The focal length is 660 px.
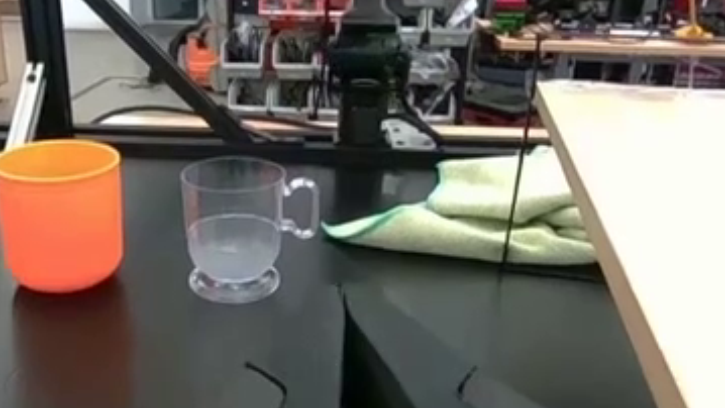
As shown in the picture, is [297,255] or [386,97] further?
[386,97]

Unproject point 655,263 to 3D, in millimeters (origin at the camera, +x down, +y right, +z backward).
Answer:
(18, 90, -216)

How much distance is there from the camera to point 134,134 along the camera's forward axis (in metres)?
0.772

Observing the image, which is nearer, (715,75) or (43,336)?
(43,336)

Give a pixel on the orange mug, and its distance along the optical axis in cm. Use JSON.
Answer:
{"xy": [59, 213], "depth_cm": 40.6}

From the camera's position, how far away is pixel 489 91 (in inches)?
124.17

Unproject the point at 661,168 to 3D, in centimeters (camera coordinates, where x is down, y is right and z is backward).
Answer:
(-1.6, 13.0, -30.6)

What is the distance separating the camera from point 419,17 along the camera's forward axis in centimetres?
232.4

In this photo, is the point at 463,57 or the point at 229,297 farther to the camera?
the point at 463,57

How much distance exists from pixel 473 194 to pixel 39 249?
0.374m

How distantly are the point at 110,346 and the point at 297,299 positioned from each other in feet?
0.433

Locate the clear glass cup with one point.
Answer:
(241,227)

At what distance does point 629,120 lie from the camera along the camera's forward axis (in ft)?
1.258

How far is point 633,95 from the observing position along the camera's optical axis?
0.437 meters

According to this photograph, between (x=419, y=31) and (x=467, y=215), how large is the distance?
1.822 metres

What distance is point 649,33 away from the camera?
248.4 cm

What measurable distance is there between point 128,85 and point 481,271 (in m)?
4.088

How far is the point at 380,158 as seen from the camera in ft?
2.446

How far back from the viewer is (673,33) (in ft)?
8.080
